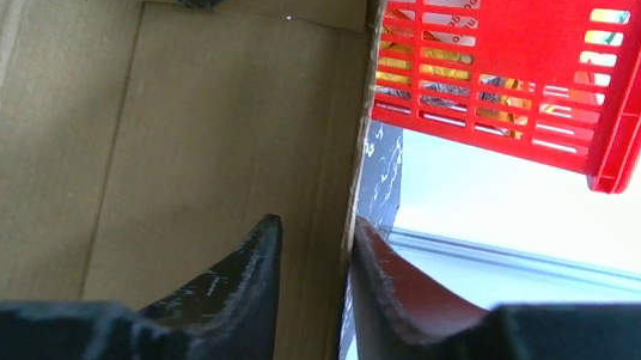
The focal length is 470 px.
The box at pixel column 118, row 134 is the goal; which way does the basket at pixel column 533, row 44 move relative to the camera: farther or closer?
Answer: Closer
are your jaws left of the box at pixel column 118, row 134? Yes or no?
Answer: No
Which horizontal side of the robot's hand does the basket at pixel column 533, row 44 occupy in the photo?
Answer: Right
